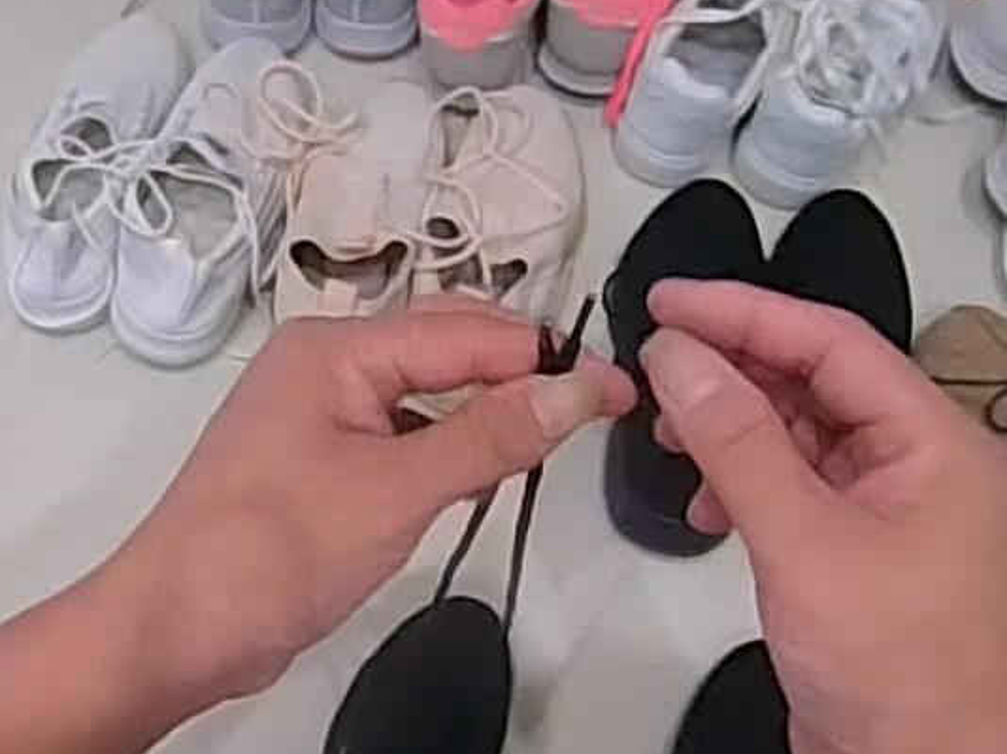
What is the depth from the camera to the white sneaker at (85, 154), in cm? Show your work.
Opposite edges: (142, 13), (33, 330)
Actual size across the line of sight ≈ 22.7 cm
Apparent size = √((142 - 33)² + (330 - 13)²) = 335 px
Focal length ≈ 1230 px
Distance from the camera = focal length · actual size / apparent size = 1230 · 22.7 / 335 = 83.3 cm
